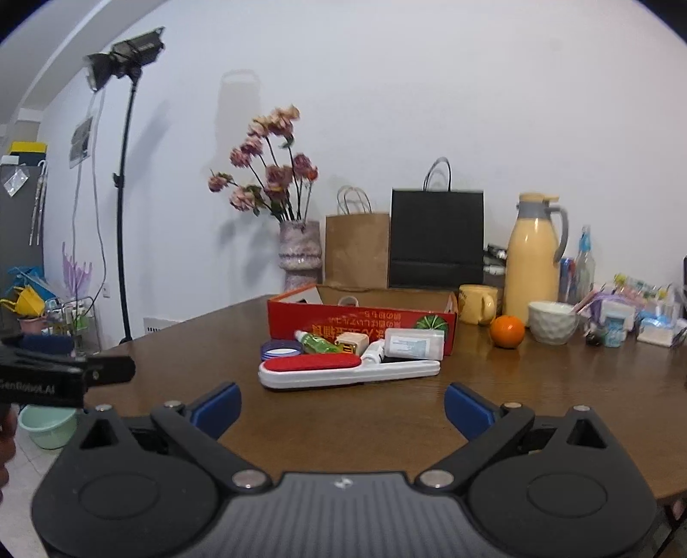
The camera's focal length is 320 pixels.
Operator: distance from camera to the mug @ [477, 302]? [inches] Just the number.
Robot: 26.7
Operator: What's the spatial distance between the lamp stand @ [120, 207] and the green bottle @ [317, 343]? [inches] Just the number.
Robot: 36.2
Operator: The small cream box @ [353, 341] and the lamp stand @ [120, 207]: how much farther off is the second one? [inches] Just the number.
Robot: 15.2
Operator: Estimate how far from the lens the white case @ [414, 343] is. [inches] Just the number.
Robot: 17.2
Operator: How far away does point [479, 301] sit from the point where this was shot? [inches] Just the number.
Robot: 26.5
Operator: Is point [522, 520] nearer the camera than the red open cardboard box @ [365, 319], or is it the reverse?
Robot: point [522, 520]
